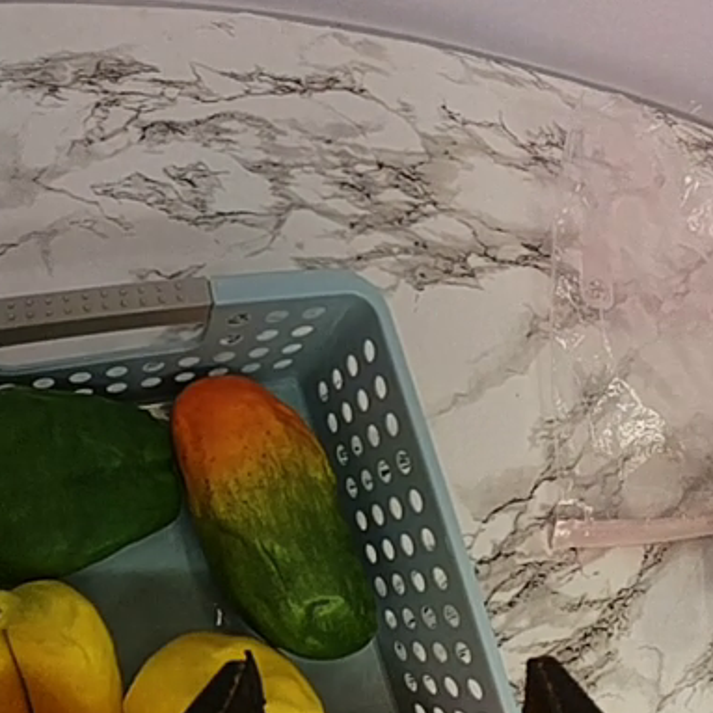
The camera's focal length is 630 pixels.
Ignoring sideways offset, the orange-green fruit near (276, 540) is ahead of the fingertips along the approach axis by 10.5 centimeters.
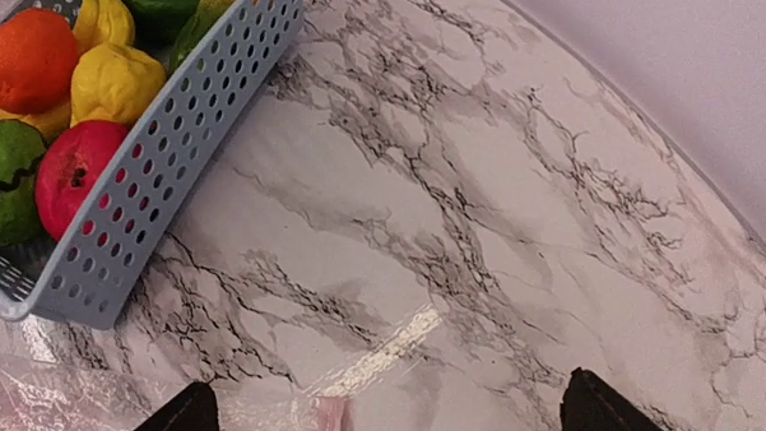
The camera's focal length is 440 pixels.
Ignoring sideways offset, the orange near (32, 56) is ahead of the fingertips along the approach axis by 16.2 centimeters.
